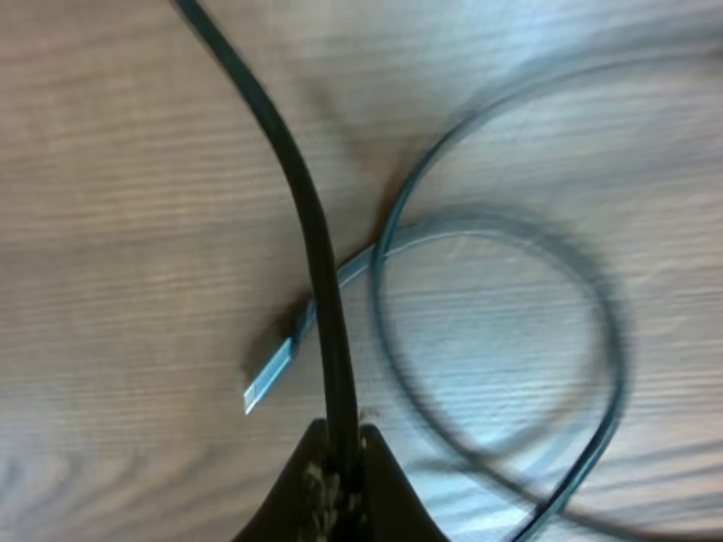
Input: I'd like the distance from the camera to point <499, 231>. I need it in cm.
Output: about 15.9 cm
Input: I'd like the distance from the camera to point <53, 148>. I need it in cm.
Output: about 16.8 cm
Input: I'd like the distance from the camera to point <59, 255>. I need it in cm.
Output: about 17.9 cm
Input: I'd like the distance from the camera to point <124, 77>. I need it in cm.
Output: about 15.8 cm
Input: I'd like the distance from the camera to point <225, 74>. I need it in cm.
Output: about 15.4 cm
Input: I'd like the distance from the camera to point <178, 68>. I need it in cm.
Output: about 15.5 cm
